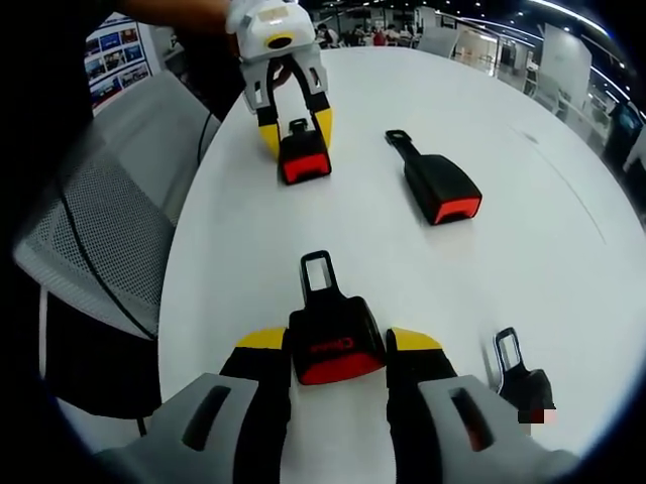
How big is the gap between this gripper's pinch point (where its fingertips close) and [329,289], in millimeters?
31

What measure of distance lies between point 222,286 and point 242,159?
18.2 centimetres

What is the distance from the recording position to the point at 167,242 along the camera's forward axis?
21.7cm

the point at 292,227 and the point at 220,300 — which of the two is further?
the point at 292,227

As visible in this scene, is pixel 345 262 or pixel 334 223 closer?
pixel 345 262

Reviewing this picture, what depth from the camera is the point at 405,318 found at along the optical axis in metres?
0.13

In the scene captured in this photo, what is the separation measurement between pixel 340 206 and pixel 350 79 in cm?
47.9

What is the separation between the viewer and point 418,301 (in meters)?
0.13

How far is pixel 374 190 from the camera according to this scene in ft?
0.65

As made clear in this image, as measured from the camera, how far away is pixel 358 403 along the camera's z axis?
9.9 centimetres

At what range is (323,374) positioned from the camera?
95mm

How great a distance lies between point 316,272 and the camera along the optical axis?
154 mm

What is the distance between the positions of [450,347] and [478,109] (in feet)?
1.63

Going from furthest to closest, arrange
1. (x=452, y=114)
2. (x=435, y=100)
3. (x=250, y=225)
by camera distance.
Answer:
1. (x=435, y=100)
2. (x=452, y=114)
3. (x=250, y=225)

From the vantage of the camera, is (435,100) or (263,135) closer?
(263,135)

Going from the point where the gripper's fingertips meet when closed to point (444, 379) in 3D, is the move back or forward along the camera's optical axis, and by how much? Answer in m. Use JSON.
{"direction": "back", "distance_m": 0.071}

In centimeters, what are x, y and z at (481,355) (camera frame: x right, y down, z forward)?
(10.4, 8.0, 10.1)

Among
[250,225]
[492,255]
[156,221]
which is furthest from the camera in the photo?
[156,221]

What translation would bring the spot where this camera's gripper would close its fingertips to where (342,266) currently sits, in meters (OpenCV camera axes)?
(0.006, -0.041, 0.030)

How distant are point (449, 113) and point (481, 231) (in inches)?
11.14

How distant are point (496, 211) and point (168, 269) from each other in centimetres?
33.9

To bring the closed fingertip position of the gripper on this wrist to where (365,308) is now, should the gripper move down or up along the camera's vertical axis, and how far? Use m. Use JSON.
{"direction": "up", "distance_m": 0.021}

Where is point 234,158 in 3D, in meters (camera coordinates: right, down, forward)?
(-0.133, -0.112, 0.266)

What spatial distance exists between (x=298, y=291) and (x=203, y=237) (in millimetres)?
119

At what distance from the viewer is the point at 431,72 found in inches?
19.95

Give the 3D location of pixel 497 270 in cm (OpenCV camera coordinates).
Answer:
(13.7, 2.6, 13.4)

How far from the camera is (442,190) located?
0.15 metres
